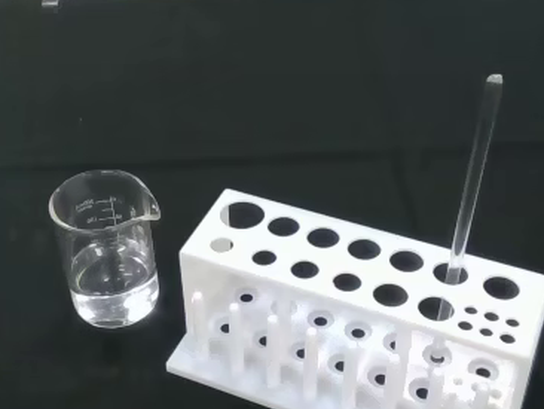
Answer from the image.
Prompt: Estimate the camera's range to the spot at pixel (489,64).
Response: 92.2cm

Prompt: Estimate the camera's range to the white test tube rack at pixel (364,329).
Response: 57.0cm

Prompt: Estimate the camera's range to the spot at pixel (357,6).
Response: 101.8cm

